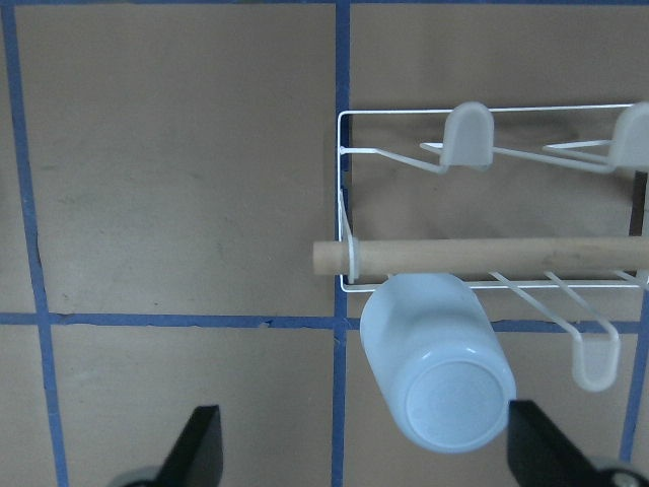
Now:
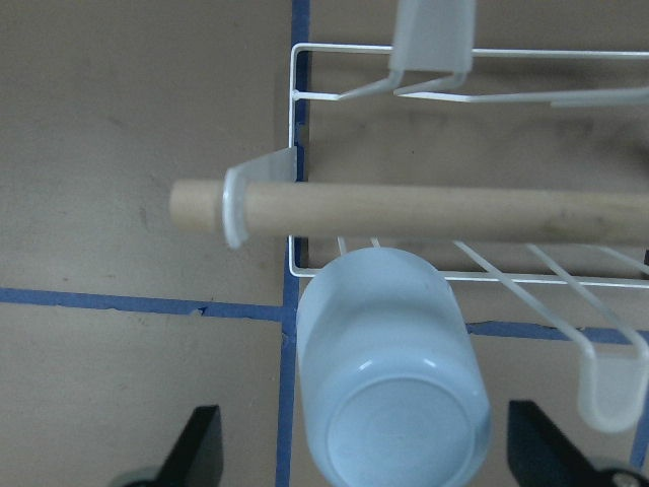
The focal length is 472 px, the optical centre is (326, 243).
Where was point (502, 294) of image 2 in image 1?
[511, 298]
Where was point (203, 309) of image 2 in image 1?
[269, 322]
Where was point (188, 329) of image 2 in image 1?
[257, 339]
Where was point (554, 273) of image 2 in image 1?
[549, 279]
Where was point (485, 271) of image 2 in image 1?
[497, 280]
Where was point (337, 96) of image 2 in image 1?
[375, 150]
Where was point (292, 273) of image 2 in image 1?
[343, 289]
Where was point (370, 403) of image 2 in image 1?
[434, 380]
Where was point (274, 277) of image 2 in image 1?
[326, 293]
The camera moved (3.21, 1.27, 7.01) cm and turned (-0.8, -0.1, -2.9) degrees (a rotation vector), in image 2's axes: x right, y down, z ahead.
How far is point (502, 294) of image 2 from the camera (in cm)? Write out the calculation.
Match in image 1: (511, 298)
Lens distortion: small
With the camera's turn undone = (511, 298) rotated by (0.8, 0.1, 2.9) degrees = (509, 301)
Parallax in x = 509 − 502 = 7 px, too small to triangulate
Depth by eye ≈ 29.3 cm
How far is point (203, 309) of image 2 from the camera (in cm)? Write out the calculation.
Match in image 1: (269, 322)
Lens distortion: small
With the camera's turn undone = (269, 322) rotated by (0.8, 0.1, 2.9) degrees = (266, 312)
Parallax in x = 266 − 203 = 63 px
Pixels from centre = 266 − 326 = -60 px
Depth = (focal length × move right − pixels from centre × move ahead) / parallax = (472 × 3.21 − (-60) × 7.01) / 63 = (1515.12 − (-420.6)) / 63 = 1935.72 / 63 = 30.7 cm
